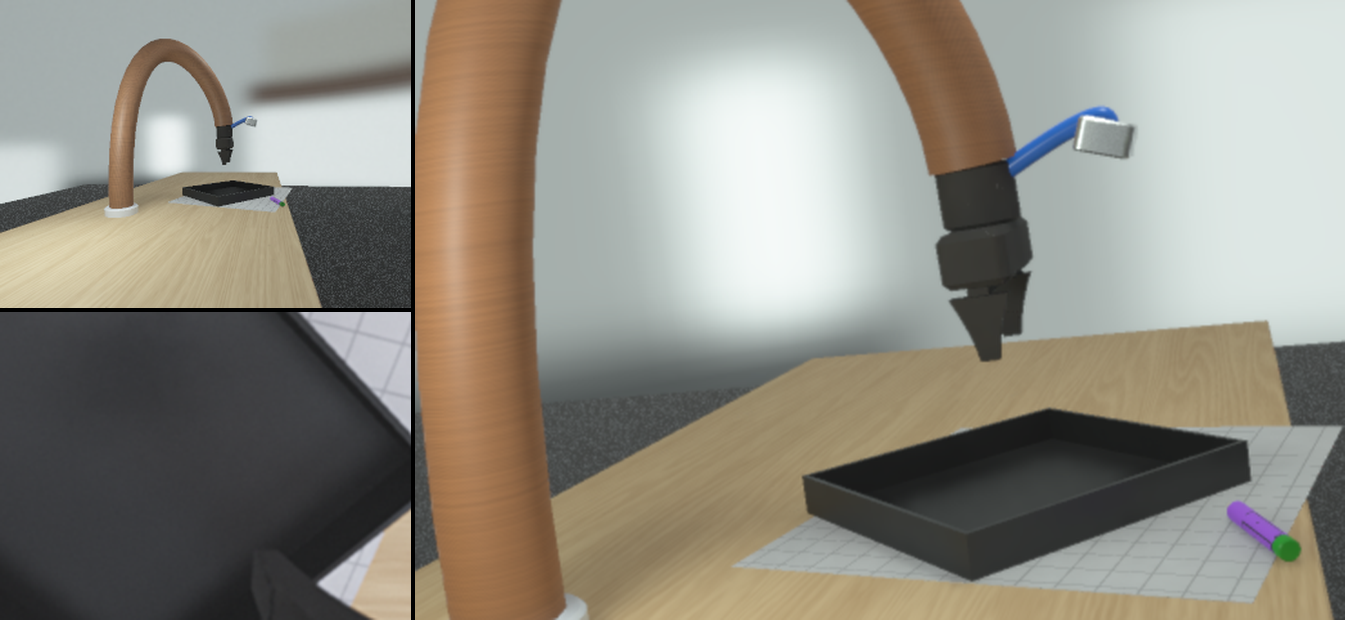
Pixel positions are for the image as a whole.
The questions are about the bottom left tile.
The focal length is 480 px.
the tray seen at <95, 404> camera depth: 24.0 cm
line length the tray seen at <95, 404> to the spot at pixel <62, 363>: 2.7 cm
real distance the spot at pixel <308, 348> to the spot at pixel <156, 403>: 8.0 cm
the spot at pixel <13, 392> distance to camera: 23.2 cm
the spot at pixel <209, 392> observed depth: 24.6 cm
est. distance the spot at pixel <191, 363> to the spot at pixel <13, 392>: 9.1 cm
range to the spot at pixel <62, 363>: 23.0 cm
